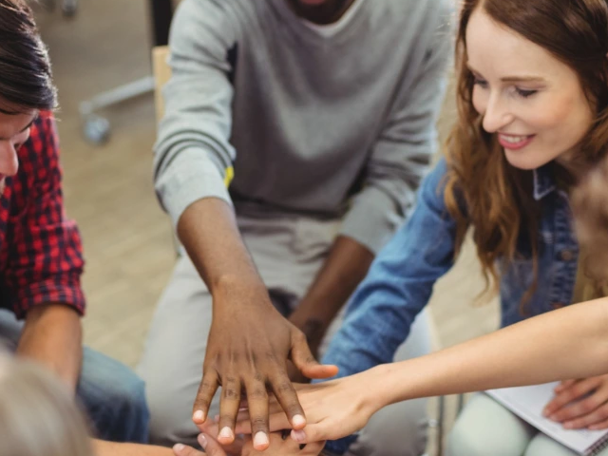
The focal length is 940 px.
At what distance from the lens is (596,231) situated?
0.78 meters

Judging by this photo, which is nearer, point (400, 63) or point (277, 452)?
point (277, 452)

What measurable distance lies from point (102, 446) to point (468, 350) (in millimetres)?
538

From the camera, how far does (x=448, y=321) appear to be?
2.47 metres

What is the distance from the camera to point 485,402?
1555 mm

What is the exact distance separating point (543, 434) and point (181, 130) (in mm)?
787

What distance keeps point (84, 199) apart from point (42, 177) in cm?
160

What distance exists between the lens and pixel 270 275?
71.6 inches

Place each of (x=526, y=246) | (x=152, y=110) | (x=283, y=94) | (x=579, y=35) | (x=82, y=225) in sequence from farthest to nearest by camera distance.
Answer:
(x=152, y=110)
(x=82, y=225)
(x=283, y=94)
(x=526, y=246)
(x=579, y=35)

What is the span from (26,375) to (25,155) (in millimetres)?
933

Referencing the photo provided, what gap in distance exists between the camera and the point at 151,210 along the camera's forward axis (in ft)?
9.92

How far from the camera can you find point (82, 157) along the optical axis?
10.9ft

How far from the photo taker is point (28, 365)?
610 millimetres

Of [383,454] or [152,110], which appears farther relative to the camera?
[152,110]

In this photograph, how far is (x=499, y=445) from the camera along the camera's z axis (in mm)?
1485

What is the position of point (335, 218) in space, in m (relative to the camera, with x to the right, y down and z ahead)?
(0.06, -0.02, 1.92)

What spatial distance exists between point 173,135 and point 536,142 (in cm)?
63

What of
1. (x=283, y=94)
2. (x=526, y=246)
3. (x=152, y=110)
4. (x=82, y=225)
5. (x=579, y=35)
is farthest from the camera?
(x=152, y=110)

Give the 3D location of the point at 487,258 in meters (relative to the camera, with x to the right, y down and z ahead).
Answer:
(0.30, 0.05, 1.55)

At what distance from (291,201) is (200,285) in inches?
10.8

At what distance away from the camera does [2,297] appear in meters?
1.62

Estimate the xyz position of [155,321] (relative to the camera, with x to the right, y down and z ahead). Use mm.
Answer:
(-279, 175, 1751)

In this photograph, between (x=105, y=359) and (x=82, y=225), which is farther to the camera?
(x=82, y=225)
